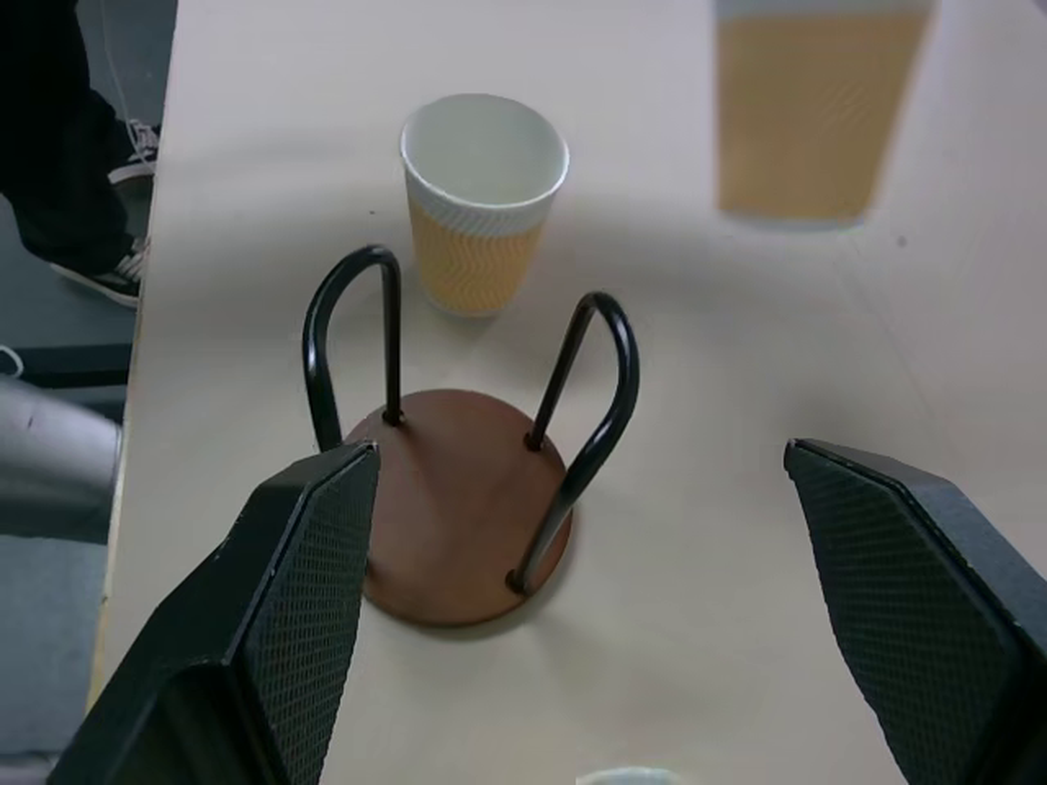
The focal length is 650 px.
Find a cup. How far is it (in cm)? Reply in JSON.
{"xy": [485, 162], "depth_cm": 30.8}
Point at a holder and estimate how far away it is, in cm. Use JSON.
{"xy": [460, 555], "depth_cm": 26.6}
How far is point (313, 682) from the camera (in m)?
0.072
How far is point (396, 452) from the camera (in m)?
0.284
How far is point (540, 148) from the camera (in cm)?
29.4
